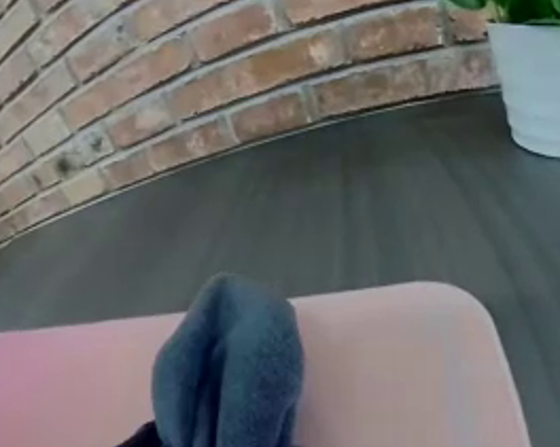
What is the Euclidean distance between the cloth at x=223, y=371 and the point at x=353, y=225? Measure in centimetres. Roughly is fine. Don't use digits. fifteen centimetres
How do the point at x=467, y=416 and the point at x=353, y=225 compare, which is closer to the camera? the point at x=467, y=416
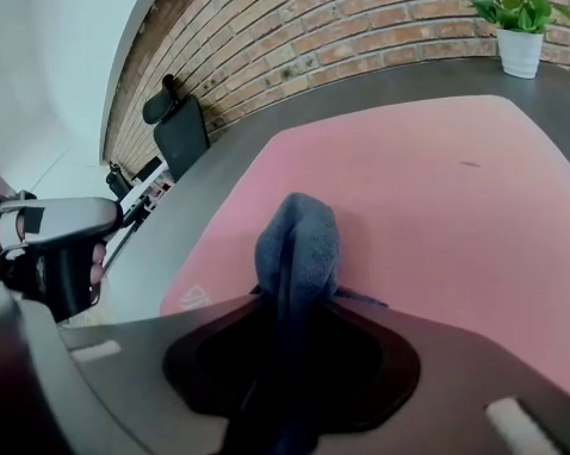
What is the Euclidean distance between the point at x=383, y=295 and the blue-grey cloth at x=296, y=255? Measure in centimetres. Roughly is fine. Don't use digits. six centimetres
How do the point at x=153, y=95 and the point at x=309, y=222 compare, which is closer to the camera? the point at x=309, y=222
